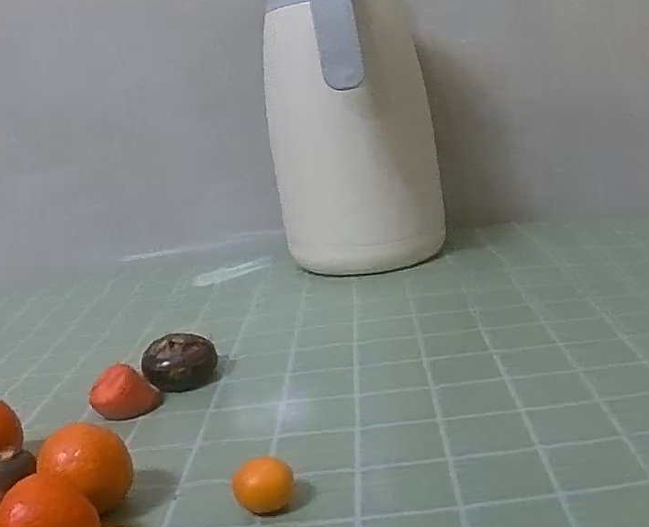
Operator: camera to point <457, 255> distance pls
Robot: 20.7 in
Operator: In this image, which is closer: point <363, 364> or point <17, 26>?
Robot: point <363, 364>
Operator: How far away from the viewer does point <302, 111> sit?
Robot: 19.0 in
Operator: Between point <80, 242> and point <374, 290>, which is at greater depth?
Robot: point <80, 242>
